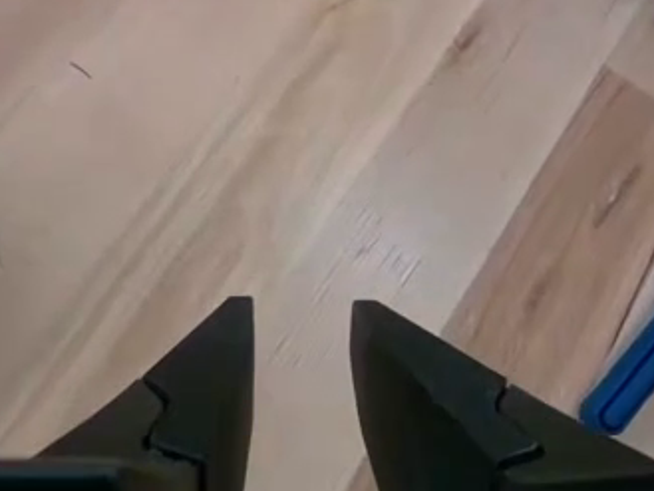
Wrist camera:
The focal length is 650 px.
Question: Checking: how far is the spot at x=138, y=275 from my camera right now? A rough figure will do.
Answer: 169 mm.

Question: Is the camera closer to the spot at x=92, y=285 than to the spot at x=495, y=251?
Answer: Yes.

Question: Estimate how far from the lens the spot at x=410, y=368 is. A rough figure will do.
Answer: 81 mm.

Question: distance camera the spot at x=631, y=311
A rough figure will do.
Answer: 200 mm.

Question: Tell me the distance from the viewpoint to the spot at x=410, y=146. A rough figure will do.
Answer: 195 mm.

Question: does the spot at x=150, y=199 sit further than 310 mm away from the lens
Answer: No.

